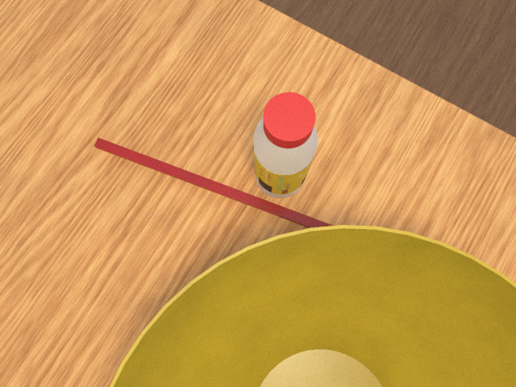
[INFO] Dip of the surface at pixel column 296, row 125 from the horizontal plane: 0 deg
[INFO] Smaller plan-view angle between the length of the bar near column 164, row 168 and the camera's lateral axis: 21 deg
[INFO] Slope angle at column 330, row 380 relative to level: 0 deg
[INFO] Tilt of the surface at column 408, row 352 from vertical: 42 deg
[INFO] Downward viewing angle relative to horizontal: 77 deg
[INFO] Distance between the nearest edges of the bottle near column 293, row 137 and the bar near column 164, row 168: 0.5 centimeters
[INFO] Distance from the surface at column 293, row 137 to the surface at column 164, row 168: 15.4 centimeters
